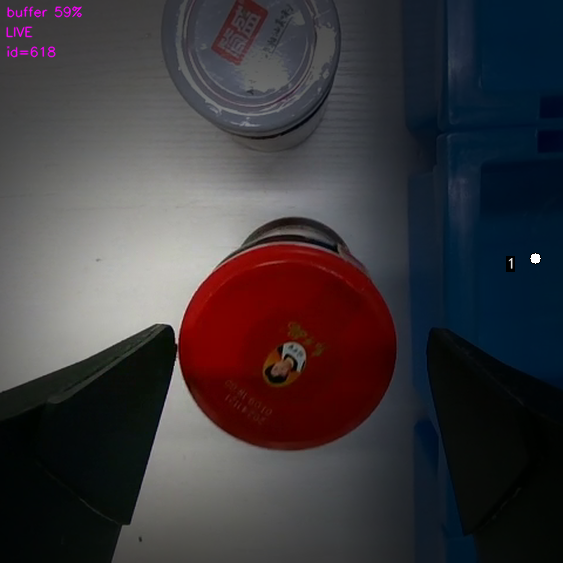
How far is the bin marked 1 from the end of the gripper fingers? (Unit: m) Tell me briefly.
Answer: About 0.182 meters straight-line.
